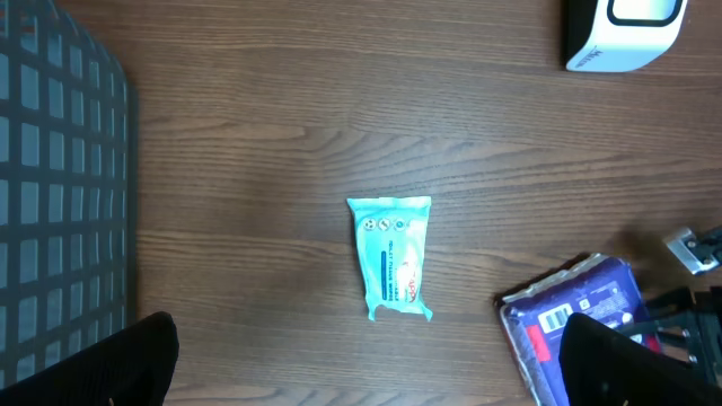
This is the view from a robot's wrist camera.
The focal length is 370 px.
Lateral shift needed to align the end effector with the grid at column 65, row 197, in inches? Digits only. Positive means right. -8.4
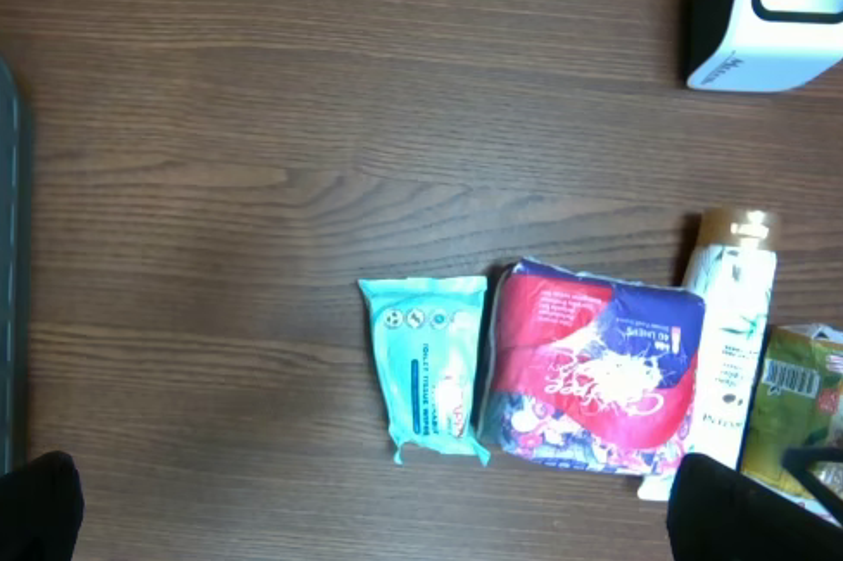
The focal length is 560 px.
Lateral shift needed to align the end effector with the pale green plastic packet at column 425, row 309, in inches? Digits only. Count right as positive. 1.6
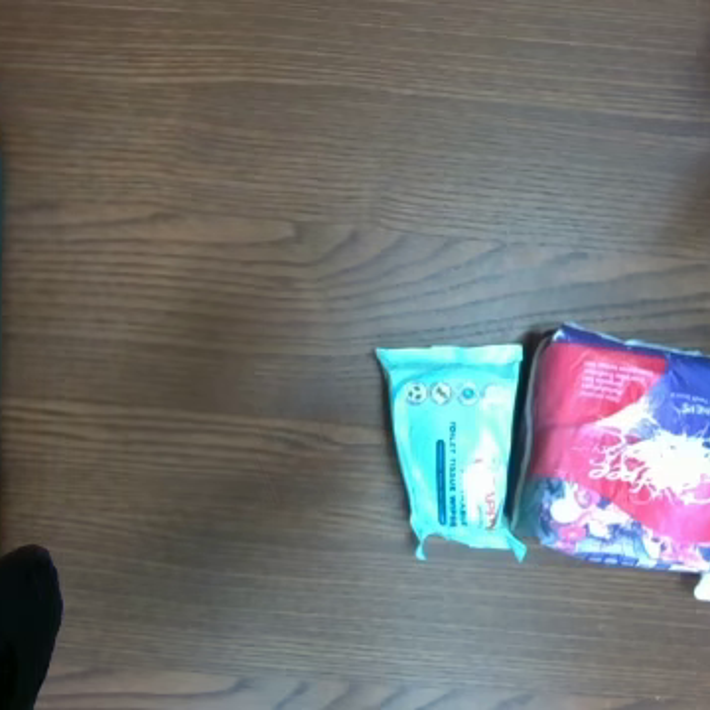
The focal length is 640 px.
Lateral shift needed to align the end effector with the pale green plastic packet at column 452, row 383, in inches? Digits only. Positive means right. 1.6
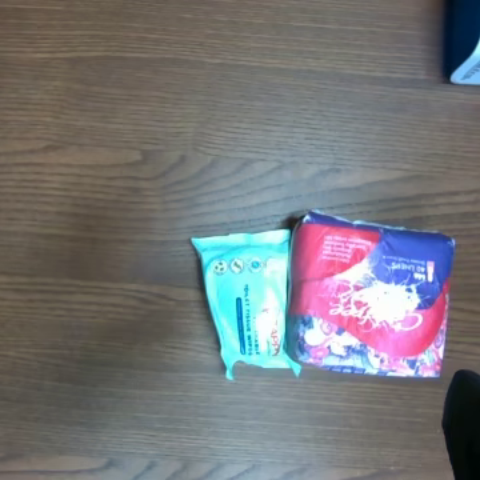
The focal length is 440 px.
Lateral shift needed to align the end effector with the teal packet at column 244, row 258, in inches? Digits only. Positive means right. 1.2
